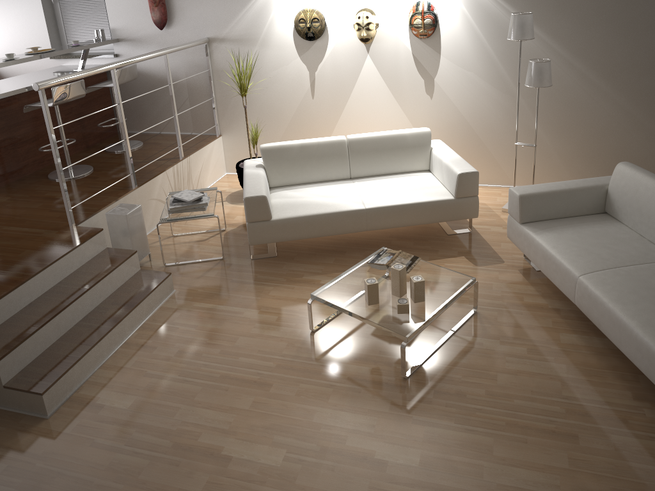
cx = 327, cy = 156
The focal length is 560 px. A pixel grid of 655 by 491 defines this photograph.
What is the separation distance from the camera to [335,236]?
460 centimetres

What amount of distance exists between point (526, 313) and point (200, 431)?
2011mm

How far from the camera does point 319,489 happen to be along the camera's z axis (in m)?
2.37

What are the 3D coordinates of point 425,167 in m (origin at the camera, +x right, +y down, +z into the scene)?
(0.83, 0.10, 4.79)

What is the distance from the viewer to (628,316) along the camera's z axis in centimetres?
273

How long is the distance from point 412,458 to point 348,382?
569mm

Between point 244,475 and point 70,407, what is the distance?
109cm

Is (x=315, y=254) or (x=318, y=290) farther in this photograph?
(x=315, y=254)

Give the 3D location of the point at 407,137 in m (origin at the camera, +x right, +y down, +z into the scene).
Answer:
(0.68, -0.15, 4.75)

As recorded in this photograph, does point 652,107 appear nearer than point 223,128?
Yes

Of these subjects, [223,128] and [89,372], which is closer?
[89,372]

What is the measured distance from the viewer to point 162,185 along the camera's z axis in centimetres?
507

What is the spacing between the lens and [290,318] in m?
3.56

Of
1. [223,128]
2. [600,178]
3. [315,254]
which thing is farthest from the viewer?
[223,128]

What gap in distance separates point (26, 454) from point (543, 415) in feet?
8.07

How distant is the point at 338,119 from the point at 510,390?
3.32 meters

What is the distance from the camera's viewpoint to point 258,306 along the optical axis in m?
3.71

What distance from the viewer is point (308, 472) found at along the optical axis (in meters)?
2.46

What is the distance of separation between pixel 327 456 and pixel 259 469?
306mm

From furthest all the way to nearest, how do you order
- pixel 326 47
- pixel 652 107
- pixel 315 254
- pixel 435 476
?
pixel 326 47
pixel 652 107
pixel 315 254
pixel 435 476

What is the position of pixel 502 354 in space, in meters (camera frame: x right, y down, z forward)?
(0.97, 1.10, 3.10)

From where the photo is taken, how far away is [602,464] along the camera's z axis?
2397 millimetres

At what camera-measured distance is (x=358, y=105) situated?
218 inches
